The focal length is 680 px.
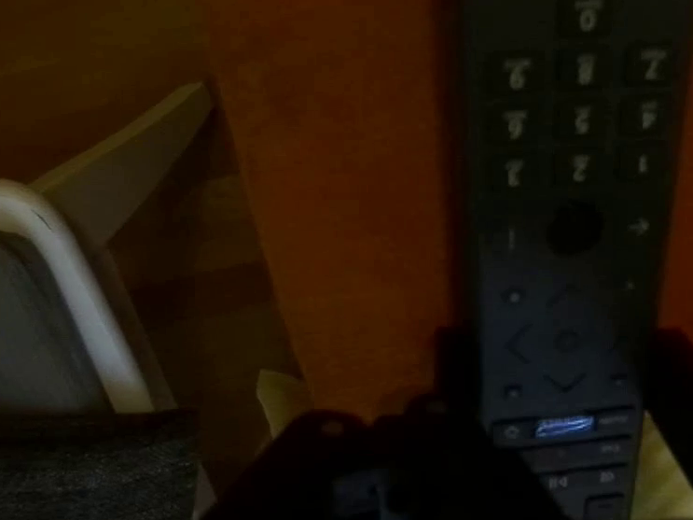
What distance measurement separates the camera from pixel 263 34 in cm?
14.9

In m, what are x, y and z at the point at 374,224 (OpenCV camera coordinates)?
(0.007, -0.008, 0.163)

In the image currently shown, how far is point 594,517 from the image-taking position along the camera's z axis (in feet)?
0.545

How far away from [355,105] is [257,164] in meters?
0.026

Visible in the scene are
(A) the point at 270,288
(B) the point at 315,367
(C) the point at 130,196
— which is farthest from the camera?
(A) the point at 270,288

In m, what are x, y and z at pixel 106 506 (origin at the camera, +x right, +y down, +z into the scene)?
(-0.146, 0.153, 0.440)

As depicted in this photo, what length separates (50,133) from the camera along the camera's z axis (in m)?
0.876

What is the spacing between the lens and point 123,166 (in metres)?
0.560

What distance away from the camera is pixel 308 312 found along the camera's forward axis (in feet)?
0.571

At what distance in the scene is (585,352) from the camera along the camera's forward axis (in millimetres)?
148

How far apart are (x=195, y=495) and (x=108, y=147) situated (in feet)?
0.911

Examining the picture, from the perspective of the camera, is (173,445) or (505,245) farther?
(173,445)

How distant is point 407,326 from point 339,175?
0.043m

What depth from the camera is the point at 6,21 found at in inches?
32.74

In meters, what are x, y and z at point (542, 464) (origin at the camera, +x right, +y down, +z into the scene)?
(0.047, 0.049, 0.159)

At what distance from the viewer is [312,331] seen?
17.6 cm

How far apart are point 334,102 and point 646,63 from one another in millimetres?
66

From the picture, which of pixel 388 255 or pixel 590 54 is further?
pixel 388 255

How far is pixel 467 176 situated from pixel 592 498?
90mm

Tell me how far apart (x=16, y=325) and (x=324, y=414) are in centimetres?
35.0

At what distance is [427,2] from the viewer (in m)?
0.146

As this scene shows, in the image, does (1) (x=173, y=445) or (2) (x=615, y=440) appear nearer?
(2) (x=615, y=440)

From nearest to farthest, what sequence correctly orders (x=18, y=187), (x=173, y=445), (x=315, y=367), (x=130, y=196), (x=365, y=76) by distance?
(x=365, y=76) → (x=315, y=367) → (x=18, y=187) → (x=173, y=445) → (x=130, y=196)
